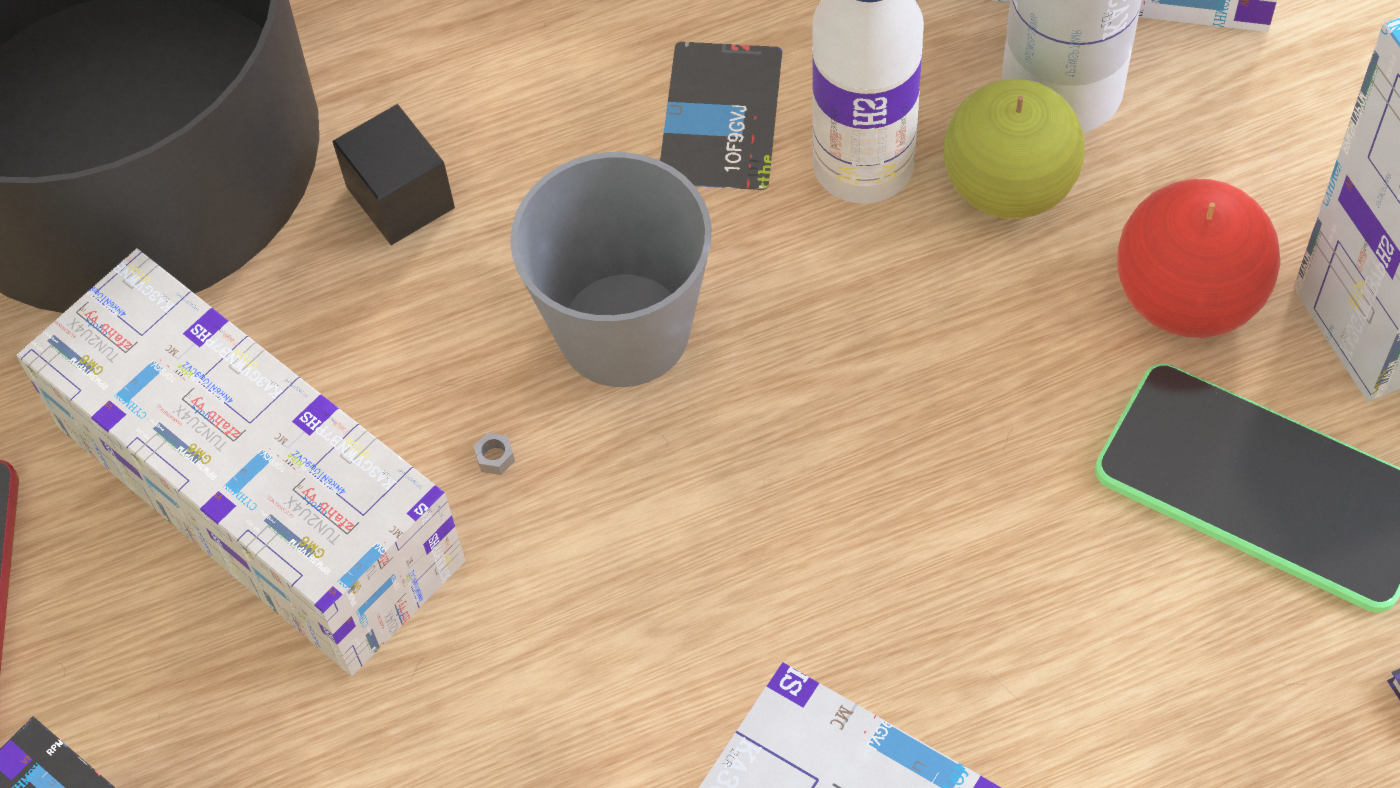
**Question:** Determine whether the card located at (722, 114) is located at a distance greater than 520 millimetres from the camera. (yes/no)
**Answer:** yes

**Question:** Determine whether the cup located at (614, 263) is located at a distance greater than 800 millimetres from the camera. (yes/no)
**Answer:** yes

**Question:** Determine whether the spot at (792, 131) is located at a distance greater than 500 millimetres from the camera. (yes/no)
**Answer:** yes

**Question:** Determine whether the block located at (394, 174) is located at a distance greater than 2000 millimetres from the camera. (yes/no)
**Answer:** no

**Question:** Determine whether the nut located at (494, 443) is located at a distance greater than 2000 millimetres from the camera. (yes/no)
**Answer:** no

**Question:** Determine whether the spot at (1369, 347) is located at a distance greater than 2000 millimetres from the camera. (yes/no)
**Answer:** no

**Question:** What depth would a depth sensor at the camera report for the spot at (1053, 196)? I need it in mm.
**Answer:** 1081 millimetres

